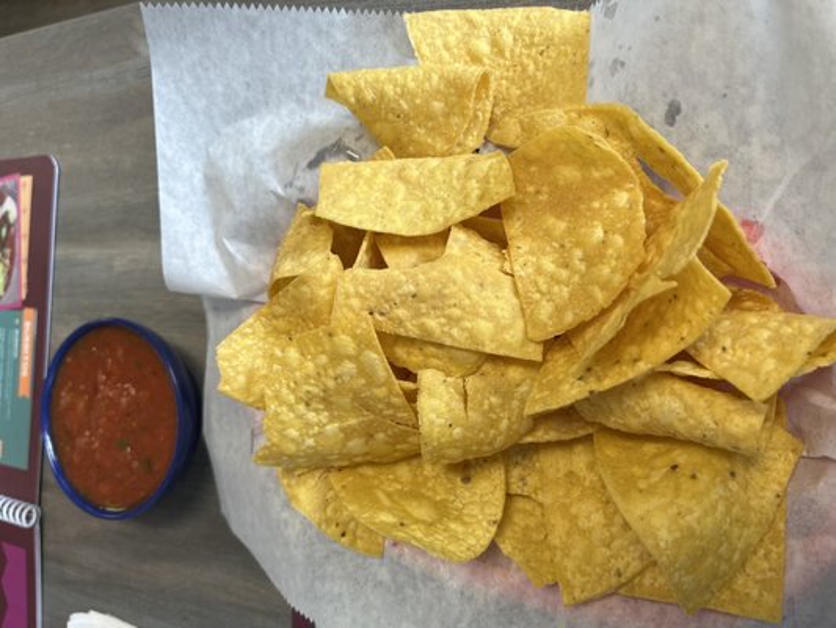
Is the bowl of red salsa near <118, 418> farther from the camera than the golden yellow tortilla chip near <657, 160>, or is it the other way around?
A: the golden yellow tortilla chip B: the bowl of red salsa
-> B
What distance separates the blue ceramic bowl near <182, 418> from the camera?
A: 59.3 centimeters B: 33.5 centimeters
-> A
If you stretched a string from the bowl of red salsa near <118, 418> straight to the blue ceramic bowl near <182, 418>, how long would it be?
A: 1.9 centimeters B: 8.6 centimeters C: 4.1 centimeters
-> C
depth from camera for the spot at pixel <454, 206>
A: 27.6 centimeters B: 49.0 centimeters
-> B
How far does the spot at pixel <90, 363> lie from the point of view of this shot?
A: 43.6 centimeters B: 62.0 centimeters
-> B
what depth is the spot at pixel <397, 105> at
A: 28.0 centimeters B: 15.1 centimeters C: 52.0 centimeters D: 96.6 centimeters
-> C
